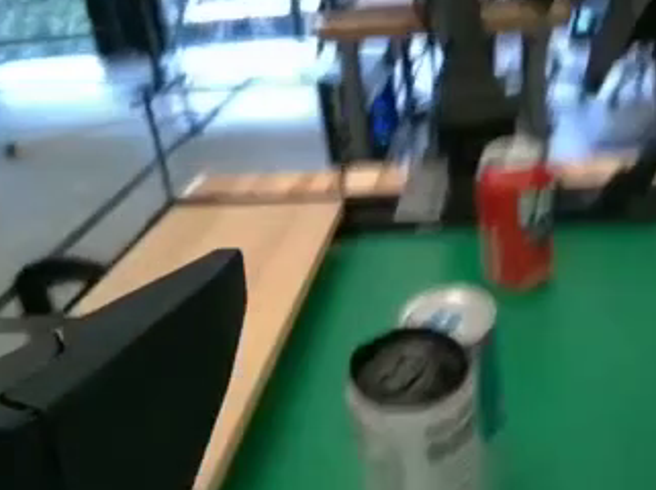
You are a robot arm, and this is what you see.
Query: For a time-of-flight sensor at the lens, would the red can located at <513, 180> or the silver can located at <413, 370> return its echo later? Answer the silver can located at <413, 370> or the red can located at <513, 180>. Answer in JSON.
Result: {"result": "the red can"}
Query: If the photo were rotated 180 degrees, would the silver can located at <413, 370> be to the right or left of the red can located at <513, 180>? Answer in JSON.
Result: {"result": "right"}
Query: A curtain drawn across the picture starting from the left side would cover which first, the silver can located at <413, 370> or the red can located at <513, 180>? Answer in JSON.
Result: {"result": "the silver can"}
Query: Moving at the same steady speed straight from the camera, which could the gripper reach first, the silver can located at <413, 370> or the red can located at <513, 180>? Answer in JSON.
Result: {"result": "the silver can"}
